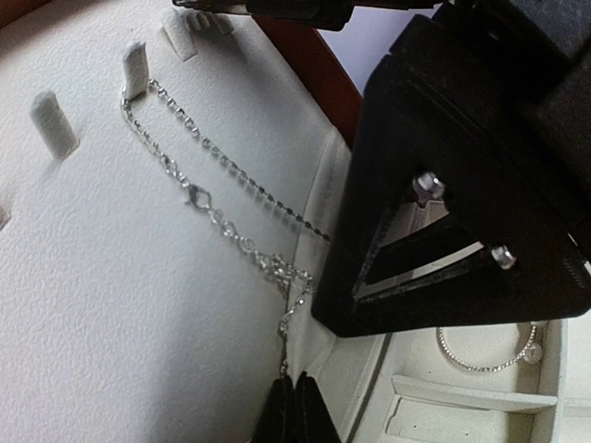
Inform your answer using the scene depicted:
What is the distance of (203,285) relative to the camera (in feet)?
0.290

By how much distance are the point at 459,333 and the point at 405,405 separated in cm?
5.1

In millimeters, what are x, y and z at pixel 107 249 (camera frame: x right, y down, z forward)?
(-44, 7, 69)

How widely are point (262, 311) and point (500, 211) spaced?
0.079 meters

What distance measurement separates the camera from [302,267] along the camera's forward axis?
11.7cm

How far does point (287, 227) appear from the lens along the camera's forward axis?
11.7cm

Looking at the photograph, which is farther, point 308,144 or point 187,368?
point 308,144

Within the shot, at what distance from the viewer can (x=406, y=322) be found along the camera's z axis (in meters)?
0.080

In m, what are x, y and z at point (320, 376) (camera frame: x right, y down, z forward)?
(0.013, 0.059, 0.111)

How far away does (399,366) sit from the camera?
0.447ft

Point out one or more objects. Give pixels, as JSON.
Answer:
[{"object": "thin bangle", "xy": [486, 356]}, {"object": "fine silvery chain", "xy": [214, 150]}]

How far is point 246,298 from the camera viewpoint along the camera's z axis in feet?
0.324

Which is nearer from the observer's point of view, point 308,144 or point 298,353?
point 298,353

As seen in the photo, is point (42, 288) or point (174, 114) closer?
point (42, 288)

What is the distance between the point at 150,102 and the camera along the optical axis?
0.261 ft

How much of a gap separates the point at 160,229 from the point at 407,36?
0.073 meters

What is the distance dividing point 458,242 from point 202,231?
0.087 meters

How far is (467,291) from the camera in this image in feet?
0.214
